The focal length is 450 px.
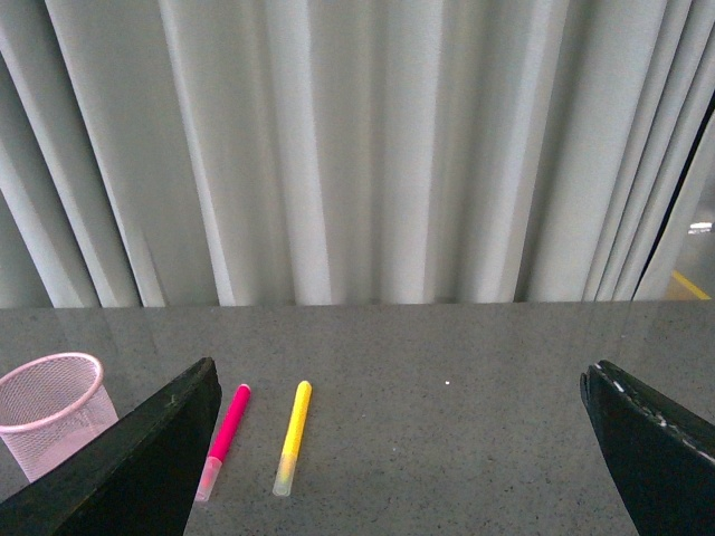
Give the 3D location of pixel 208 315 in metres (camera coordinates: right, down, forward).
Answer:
(-0.217, 0.061, 0.642)

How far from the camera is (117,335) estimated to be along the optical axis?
606mm

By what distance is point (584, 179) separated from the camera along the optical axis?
553 millimetres

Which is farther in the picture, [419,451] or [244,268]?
[244,268]

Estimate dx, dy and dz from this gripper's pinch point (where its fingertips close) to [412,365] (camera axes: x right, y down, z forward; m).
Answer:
(0.058, 0.089, 0.438)

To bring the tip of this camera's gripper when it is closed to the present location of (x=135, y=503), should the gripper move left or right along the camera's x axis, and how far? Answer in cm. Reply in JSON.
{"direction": "left", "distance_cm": 4.3}

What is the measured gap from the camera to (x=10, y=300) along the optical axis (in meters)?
0.677

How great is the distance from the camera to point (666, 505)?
0.247ft

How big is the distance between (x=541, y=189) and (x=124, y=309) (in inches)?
24.61

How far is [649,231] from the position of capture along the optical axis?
589 mm

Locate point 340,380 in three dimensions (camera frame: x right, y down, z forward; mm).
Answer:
(-21, 124, 519)

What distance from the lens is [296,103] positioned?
0.520 metres

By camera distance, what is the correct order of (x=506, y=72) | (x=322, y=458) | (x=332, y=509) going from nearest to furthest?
(x=332, y=509) < (x=322, y=458) < (x=506, y=72)

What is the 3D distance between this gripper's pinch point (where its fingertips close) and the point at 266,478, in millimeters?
357

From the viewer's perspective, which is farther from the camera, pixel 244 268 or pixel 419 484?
pixel 244 268

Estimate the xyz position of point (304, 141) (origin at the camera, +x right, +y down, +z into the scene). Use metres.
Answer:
(-0.065, -0.161, 0.539)

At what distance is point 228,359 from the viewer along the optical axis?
55.8 centimetres

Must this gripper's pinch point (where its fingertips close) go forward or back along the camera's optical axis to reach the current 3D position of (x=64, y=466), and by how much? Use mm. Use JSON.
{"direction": "back", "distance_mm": 34}

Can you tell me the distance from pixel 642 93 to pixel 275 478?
0.558 m

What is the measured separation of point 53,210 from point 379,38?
18.75 inches

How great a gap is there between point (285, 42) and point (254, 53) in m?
0.067

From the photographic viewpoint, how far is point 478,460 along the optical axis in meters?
0.417

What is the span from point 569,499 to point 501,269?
32.1 cm

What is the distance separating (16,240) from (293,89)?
1.534 feet

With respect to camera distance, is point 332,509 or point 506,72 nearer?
point 332,509

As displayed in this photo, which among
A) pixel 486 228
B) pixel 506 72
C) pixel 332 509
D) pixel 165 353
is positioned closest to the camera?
pixel 332 509

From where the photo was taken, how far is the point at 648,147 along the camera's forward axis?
52.6 centimetres
